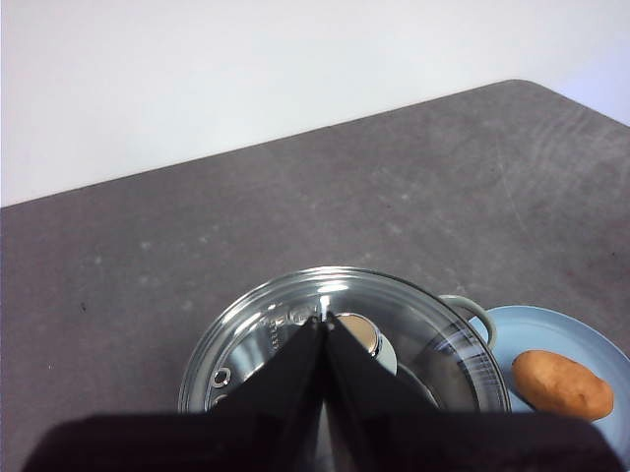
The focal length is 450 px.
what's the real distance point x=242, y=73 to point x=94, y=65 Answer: 23.3 centimeters.
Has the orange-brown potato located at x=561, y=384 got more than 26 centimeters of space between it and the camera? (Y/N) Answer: Y.
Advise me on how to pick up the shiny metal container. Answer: Grip it firmly by its rim or side handle and keep it level so nothing inside tips out.
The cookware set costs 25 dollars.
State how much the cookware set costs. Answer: The cookware set costs 25 dollars.
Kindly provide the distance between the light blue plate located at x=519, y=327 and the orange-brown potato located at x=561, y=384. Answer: 12.1 centimeters.
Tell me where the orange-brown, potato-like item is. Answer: It is on the light blue plate.
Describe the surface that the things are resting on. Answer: A dark grey-brown tabletop
